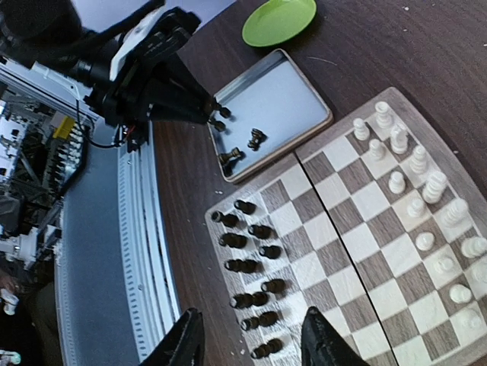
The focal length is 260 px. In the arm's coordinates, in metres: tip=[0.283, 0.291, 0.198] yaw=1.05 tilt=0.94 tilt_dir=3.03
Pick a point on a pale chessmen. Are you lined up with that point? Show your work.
Pale chessmen: at (437, 182)
Spot straight below the gripper: (333, 298)
Offset right in the picture ≈ 0.106 m
Offset up in the picture ≈ 0.076 m
Picture right, in the arm's axes = (cos(yaw), sin(yaw)) = (cos(1.05), sin(1.05)) = (0.498, 0.867)
Picture up, in the arm's axes = (-sin(yaw), cos(yaw)) = (-0.867, 0.498)
Move = offset right · picture right + offset up · picture up = 0.106 · (0.498, 0.867) + 0.076 · (-0.867, 0.498) = (-0.013, 0.130) m
Goal = tip + move = (0.283, 0.291) + (-0.013, 0.130) = (0.270, 0.421) m
Length of the move = √((-0.013)² + 0.130²) = 0.131 m
Lined up (within 0.02 m)? 0.131 ≥ 0.02, so no
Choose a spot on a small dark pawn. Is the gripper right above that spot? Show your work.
Small dark pawn: at (261, 232)
Spot straight below the gripper: (333, 298)
Offset right in the picture ≈ -0.068 m
Offset up in the picture ≈ 0.075 m
Picture right, in the arm's axes = (cos(yaw), sin(yaw)) = (cos(1.05), sin(1.05)) = (0.498, 0.867)
Picture up, in the arm's axes = (-sin(yaw), cos(yaw)) = (-0.867, 0.498)
Move = offset right · picture right + offset up · picture up = -0.068 · (0.498, 0.867) + 0.075 · (-0.867, 0.498) = (-0.099, -0.022) m
Goal = tip + move = (0.283, 0.291) + (-0.099, -0.022) = (0.184, 0.269) m
Length of the move = √((-0.099)² + (-0.022)²) = 0.101 m
Lined up (within 0.02 m)? 0.101 ≥ 0.02, so no
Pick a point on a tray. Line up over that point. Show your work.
Tray: at (272, 99)
Spot straight below the gripper: (333, 298)
Offset right in the picture ≈ -0.055 m
Offset up in the picture ≈ 0.275 m
Picture right, in the arm's axes = (cos(yaw), sin(yaw)) = (cos(1.05), sin(1.05)) = (0.498, 0.867)
Picture up, in the arm's axes = (-sin(yaw), cos(yaw)) = (-0.867, 0.498)
Move = offset right · picture right + offset up · picture up = -0.055 · (0.498, 0.867) + 0.275 · (-0.867, 0.498) = (-0.266, 0.089) m
Goal = tip + move = (0.283, 0.291) + (-0.266, 0.089) = (0.017, 0.380) m
Length of the move = √((-0.266)² + 0.089²) = 0.280 m
Lined up already (within 0.02 m)? 0.280 ≥ 0.02, so no
